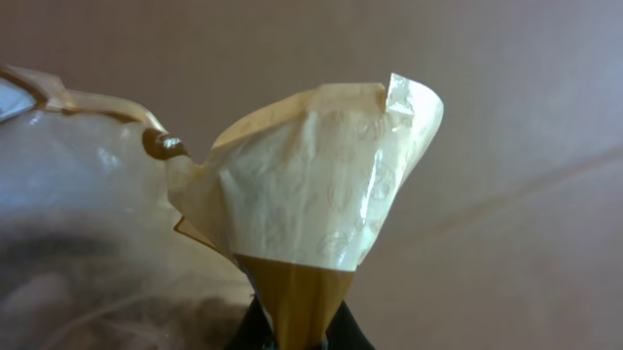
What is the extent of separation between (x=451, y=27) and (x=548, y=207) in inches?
6.01

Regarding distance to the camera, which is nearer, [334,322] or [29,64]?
[334,322]

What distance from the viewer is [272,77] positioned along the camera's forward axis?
0.785 ft

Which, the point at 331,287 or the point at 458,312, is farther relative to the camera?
the point at 458,312

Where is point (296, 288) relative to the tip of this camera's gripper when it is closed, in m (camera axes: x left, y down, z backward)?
(0.003, -0.010, 0.025)

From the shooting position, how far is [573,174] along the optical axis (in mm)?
231

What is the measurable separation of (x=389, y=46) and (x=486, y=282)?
7.56 inches

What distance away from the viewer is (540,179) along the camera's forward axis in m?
0.233

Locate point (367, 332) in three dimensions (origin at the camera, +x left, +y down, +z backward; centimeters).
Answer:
(-4.5, 12.1, -23.8)

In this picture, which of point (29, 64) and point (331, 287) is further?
point (29, 64)

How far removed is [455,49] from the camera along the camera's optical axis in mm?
233

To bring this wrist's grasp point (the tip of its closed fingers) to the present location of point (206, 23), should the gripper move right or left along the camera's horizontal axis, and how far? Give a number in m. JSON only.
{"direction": "left", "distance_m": 0.078}

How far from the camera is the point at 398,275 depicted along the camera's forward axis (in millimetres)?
238

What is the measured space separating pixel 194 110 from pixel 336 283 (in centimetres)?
20.9

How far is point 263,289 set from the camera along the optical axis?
71 mm

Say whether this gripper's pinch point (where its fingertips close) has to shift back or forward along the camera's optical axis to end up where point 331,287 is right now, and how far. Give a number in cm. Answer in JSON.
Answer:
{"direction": "back", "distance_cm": 2.4}

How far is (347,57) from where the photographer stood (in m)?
0.237

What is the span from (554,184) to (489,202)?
4.9cm

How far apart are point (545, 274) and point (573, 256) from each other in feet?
0.081

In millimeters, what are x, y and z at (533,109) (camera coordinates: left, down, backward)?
(-167, -48, -232)

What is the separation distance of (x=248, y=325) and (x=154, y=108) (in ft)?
0.738

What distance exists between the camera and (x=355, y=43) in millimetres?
236

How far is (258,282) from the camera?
7.2 centimetres

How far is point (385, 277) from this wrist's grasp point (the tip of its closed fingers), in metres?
0.161

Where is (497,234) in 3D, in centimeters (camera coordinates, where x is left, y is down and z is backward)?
(-14.2, 4.6, -23.6)
